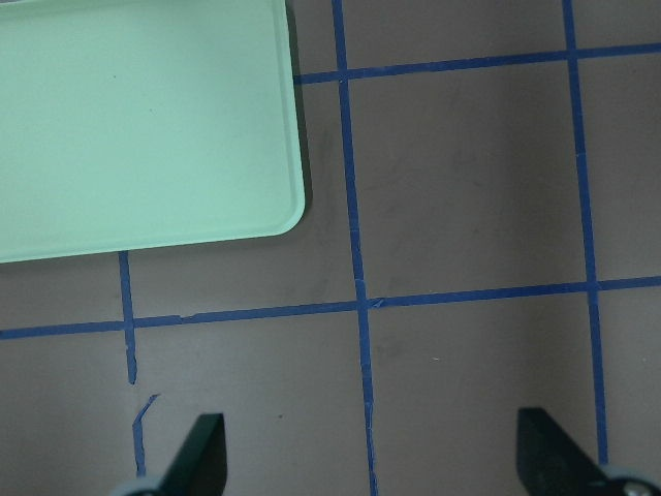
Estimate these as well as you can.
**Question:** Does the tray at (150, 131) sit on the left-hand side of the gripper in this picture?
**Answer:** Yes.

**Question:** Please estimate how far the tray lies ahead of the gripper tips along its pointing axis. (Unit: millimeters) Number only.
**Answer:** 346

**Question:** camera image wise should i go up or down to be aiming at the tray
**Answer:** up

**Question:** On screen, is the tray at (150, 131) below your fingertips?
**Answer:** No.

